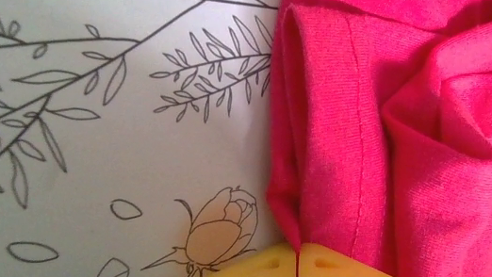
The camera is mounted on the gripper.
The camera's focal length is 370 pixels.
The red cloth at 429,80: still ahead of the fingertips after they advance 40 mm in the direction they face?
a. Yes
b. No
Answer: b
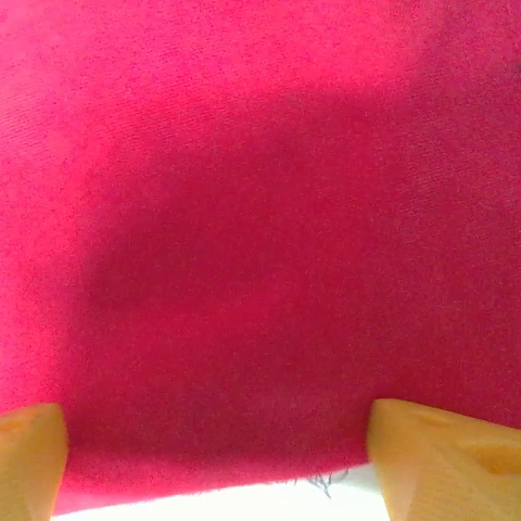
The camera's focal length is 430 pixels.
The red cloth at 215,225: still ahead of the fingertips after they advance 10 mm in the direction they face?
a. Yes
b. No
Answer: a
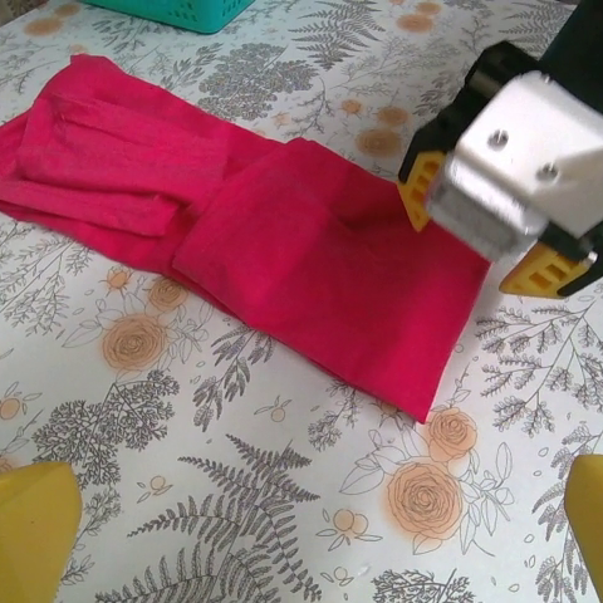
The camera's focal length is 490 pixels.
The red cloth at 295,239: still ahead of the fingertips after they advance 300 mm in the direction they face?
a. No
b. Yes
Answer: a
